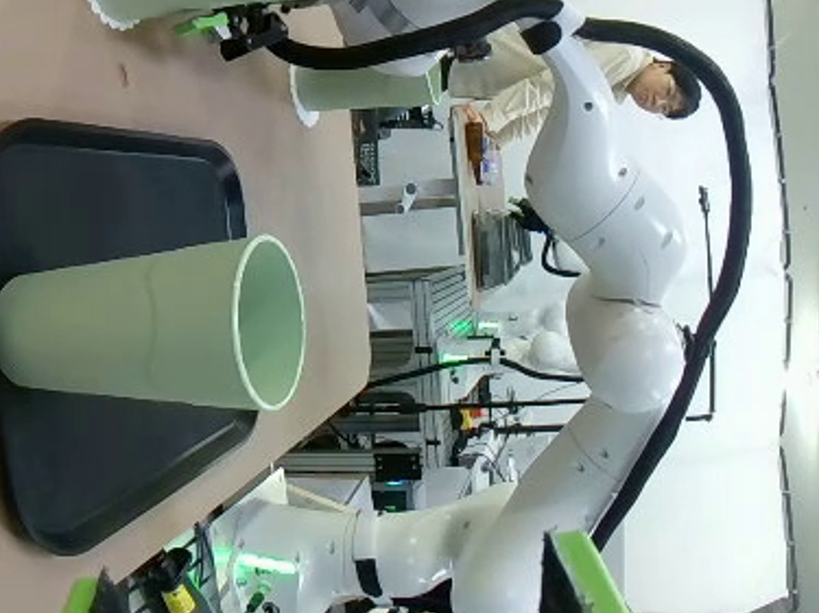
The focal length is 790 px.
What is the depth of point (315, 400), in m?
0.976
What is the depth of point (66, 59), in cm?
50.0
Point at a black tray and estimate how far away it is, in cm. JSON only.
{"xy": [66, 195], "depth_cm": 48.7}
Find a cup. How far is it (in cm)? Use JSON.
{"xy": [202, 323], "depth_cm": 35.3}
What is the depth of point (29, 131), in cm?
43.3
